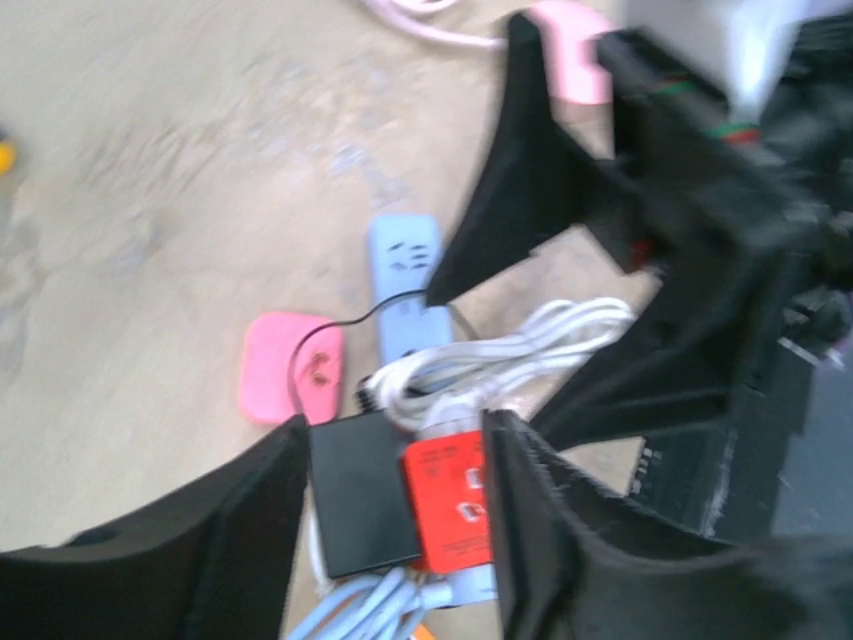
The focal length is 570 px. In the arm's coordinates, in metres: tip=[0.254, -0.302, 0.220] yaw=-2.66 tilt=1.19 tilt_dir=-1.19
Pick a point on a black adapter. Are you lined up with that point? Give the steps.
Black adapter: at (365, 516)
Spot straight below the gripper: (339, 467)
Error right in the picture ≈ 0.013 m
Error up in the picture ≈ -0.021 m
Picture right, in the arm's axes = (cos(yaw), sin(yaw)) = (cos(-2.66), sin(-2.66)) = (-0.886, -0.463)
Picture up, in the arm's axes = (-sin(yaw), cos(yaw)) = (0.463, -0.886)
Move = error right × picture right + error up × picture up = 0.013 × (-0.886, -0.463) + (-0.021) × (0.463, -0.886) = (-0.021, 0.013) m
Target = tip + move = (0.254, -0.302) + (-0.021, 0.013) = (0.233, -0.289) m
Length of the move = √((-0.021)² + 0.013²) = 0.025 m
Lined up (within 0.02 m)? 0.025 ≥ 0.02, so no
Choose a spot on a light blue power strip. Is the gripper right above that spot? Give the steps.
Light blue power strip: at (404, 236)
Spot straight below the gripper: (339, 467)
Error right in the picture ≈ 0.038 m
Error up in the picture ≈ 0.150 m
Picture right, in the arm's axes = (cos(yaw), sin(yaw)) = (cos(-2.66), sin(-2.66)) = (-0.886, -0.463)
Picture up, in the arm's axes = (-sin(yaw), cos(yaw)) = (0.463, -0.886)
Move = error right × picture right + error up × picture up = 0.038 × (-0.886, -0.463) + 0.150 × (0.463, -0.886) = (0.036, -0.150) m
Target = tip + move = (0.254, -0.302) + (0.036, -0.150) = (0.290, -0.452) m
Length of the move = √(0.036² + (-0.150)²) = 0.154 m
Lined up (within 0.02 m)? 0.154 ≥ 0.02, so no
